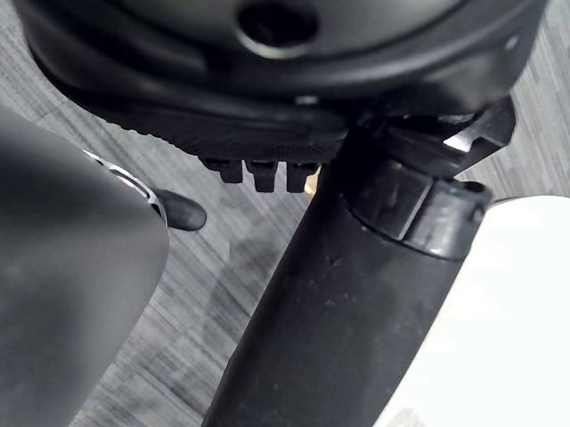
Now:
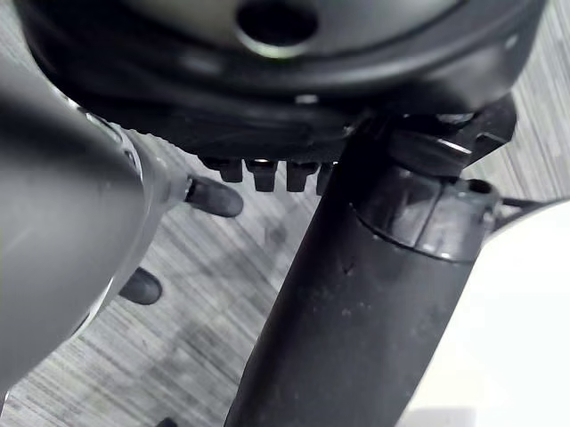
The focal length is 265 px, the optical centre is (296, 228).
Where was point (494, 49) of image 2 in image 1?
on the gripper
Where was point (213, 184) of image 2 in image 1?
[173, 197]
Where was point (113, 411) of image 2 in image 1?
out of view
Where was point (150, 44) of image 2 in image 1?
on the gripper
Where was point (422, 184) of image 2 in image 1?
on the gripper
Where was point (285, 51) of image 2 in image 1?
moved
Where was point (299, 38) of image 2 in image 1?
on the gripper
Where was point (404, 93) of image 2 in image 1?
on the gripper
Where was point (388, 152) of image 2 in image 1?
on the gripper
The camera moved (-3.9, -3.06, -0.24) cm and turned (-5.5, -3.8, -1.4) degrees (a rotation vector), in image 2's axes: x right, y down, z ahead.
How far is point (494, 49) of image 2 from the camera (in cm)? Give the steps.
Same point in image 1: it moves with the camera, so can't triangulate
Estimated depth: about 4.1 cm
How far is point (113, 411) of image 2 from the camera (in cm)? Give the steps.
Same point in image 1: out of view, so can't triangulate
Estimated depth: about 62.6 cm
